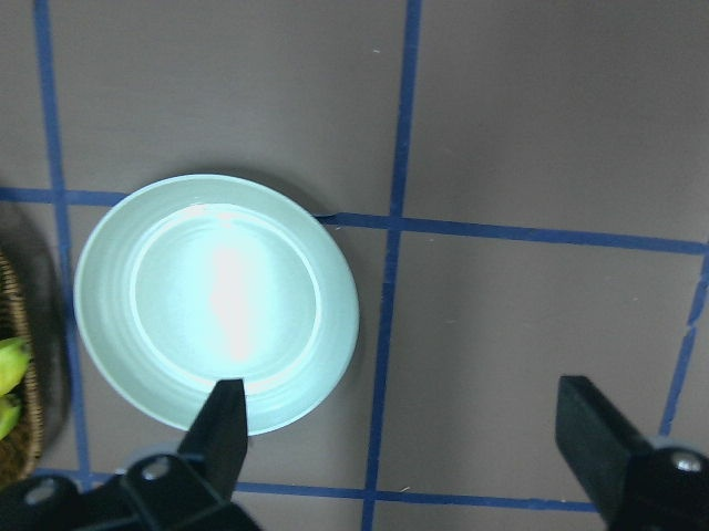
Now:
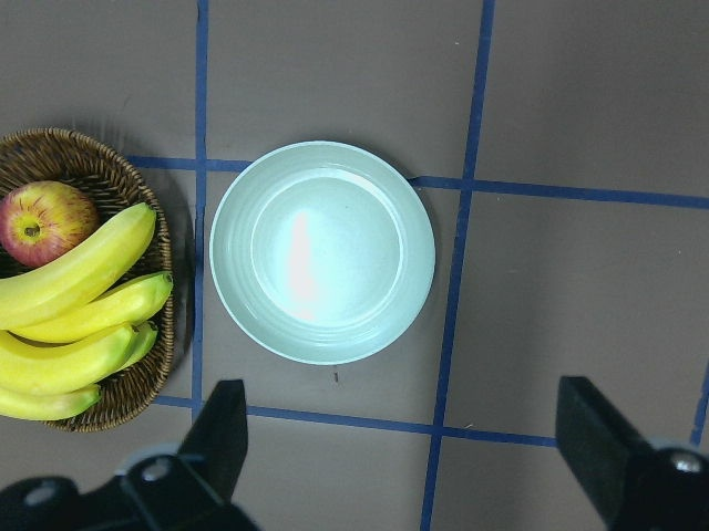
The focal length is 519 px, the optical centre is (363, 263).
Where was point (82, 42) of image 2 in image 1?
out of view
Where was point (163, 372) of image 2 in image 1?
[33, 453]
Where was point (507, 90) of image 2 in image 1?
[444, 106]
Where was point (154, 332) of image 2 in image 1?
[15, 408]
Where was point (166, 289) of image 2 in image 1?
[20, 361]
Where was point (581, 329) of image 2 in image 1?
[529, 383]
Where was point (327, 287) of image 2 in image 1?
[230, 344]
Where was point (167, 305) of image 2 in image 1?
[28, 377]
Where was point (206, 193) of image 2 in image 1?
[69, 231]
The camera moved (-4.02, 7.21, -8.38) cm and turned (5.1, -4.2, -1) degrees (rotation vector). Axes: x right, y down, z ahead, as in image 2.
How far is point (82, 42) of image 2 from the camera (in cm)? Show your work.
In image 1: out of view, so can't triangulate
Depth by eye ≈ 45.4 cm
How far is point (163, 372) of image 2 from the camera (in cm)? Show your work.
In image 1: (33, 453)
Lens distortion: small
Corrected for the turn = (33, 453) rotated by (-5.1, 4.2, 1) degrees = (70, 492)
Parallax in y = 492 − 372 = 120 px
Pixels from centre = 492 − 263 = 229 px
Depth = (focal length × move down − pixels from centre × move ahead) / parallax = (519 × 7.21 − 229 × (-8.38)) / 120 = (3741.99 − (-1919.02)) / 120 = 5661.01 / 120 = 47.2 cm
